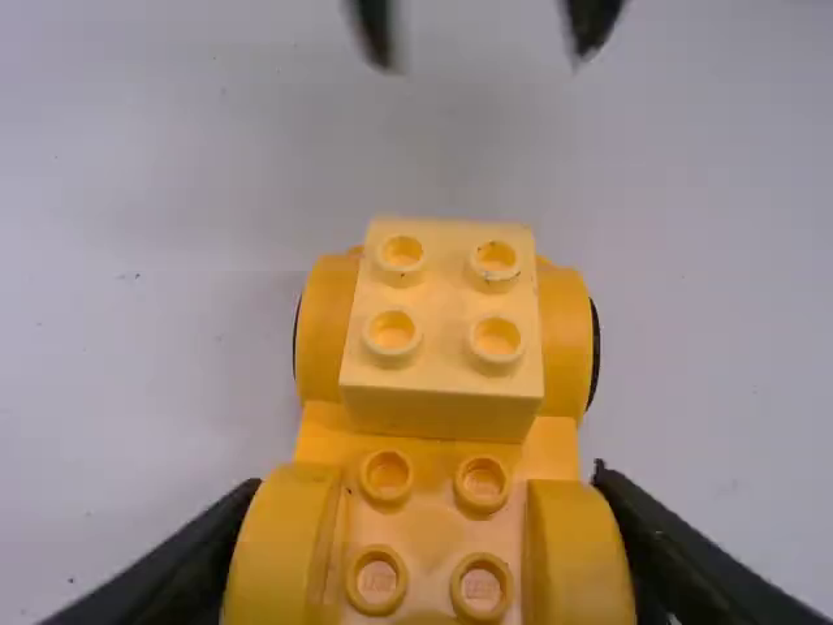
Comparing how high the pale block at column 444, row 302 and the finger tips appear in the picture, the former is higher.
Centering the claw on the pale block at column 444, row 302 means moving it 0 cm to the right and 4 cm up.
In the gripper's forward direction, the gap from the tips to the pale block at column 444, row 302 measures 1 cm.
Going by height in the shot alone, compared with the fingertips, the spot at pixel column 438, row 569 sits lower.
